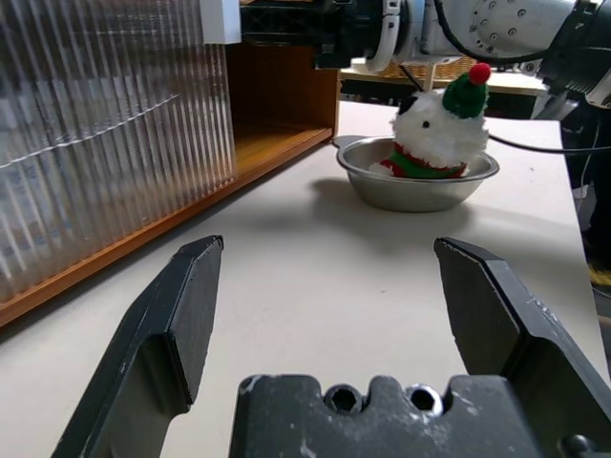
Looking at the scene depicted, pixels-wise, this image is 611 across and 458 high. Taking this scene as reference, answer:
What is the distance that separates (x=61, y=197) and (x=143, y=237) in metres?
0.065

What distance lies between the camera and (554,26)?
25.4 centimetres

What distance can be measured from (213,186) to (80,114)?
5.00 inches

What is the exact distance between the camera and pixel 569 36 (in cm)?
25.4

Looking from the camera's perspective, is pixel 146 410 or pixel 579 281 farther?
pixel 579 281

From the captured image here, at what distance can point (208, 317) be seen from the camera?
93 millimetres

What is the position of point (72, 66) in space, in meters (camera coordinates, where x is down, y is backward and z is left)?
(-0.091, -0.204, 0.129)

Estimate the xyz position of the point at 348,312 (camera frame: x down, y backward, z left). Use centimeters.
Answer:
(4.8, -21.8, -2.6)

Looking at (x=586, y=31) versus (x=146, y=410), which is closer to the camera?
(x=146, y=410)

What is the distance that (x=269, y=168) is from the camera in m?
0.400

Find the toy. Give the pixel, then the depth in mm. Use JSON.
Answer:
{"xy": [434, 128], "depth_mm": 290}

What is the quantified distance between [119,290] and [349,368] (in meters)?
0.147

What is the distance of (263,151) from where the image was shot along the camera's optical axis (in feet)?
1.398

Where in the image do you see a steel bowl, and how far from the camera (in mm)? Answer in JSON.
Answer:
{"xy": [417, 181], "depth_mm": 307}

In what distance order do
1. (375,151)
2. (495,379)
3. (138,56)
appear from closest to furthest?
(495,379) → (138,56) → (375,151)

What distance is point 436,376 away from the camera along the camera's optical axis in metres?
0.175

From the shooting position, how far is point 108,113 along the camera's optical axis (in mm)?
229

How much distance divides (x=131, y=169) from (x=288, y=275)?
0.423 ft

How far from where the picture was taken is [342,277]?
0.249m
